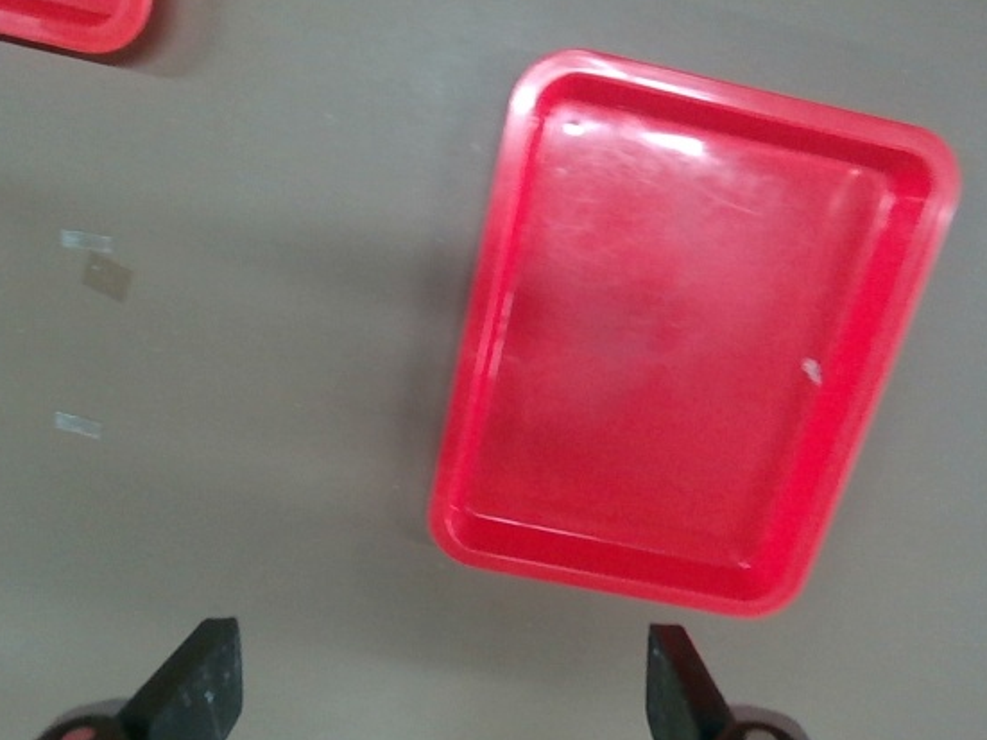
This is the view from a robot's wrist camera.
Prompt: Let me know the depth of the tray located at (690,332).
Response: 45.6 cm.

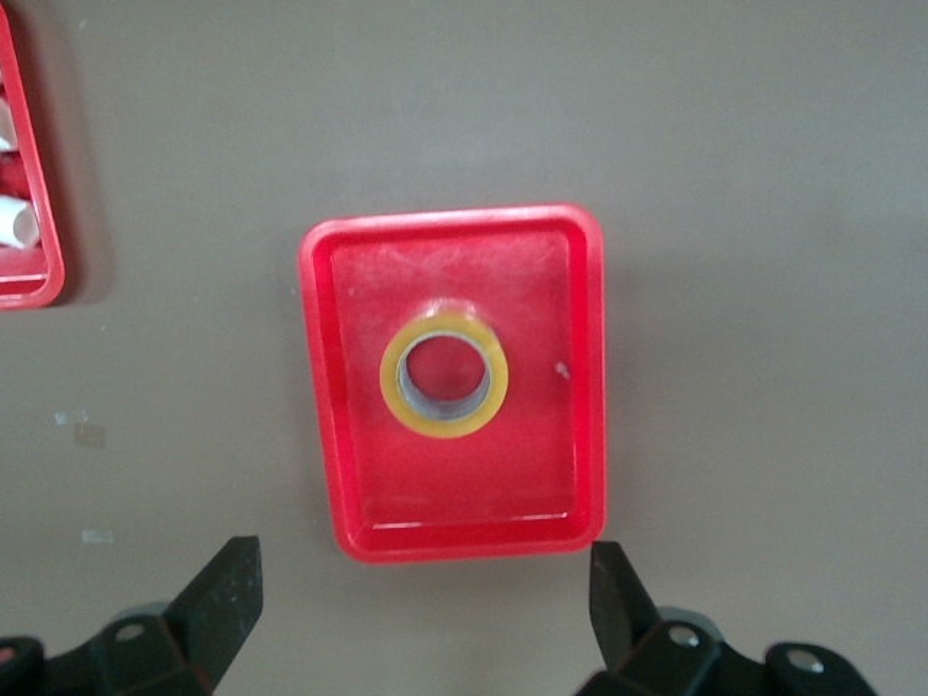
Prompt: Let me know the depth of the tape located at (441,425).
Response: 50.1 cm.

